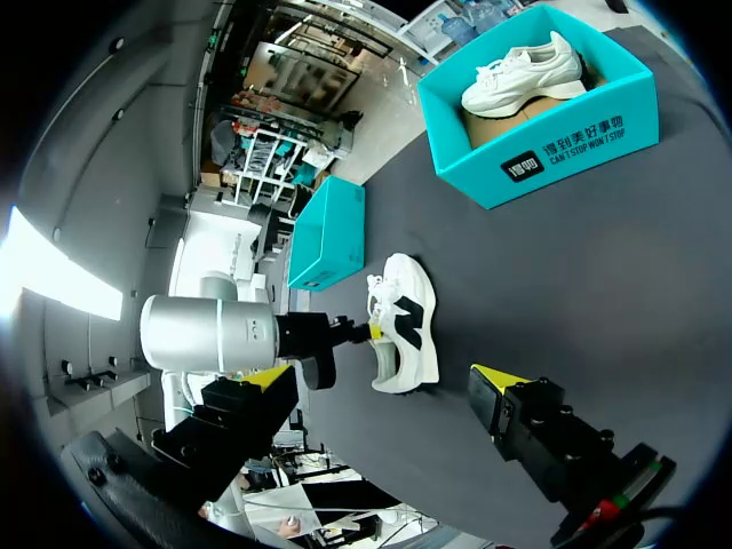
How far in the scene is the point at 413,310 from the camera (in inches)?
17.53

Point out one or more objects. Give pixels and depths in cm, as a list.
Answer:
- shoe [403,326]: 42.7 cm

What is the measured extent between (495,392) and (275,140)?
3757mm

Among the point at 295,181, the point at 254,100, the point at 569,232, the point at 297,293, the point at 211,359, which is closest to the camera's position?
the point at 211,359

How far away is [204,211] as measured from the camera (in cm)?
385.7

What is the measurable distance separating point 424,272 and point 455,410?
0.921ft

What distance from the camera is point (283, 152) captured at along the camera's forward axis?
3043 mm

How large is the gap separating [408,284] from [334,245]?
0.296 m

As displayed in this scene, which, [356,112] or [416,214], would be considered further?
[356,112]

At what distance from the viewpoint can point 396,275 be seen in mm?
485

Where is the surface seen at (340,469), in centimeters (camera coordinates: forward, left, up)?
(158.1, 37.9, -161.8)

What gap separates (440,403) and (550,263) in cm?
31.7

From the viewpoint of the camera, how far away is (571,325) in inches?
9.95

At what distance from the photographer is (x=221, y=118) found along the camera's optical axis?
2.086 m

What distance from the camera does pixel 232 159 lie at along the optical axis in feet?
9.467

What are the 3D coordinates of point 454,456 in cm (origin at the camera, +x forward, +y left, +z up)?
(35.4, -13.4, -33.3)

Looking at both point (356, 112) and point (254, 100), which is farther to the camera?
point (356, 112)

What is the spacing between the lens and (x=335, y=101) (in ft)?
12.925
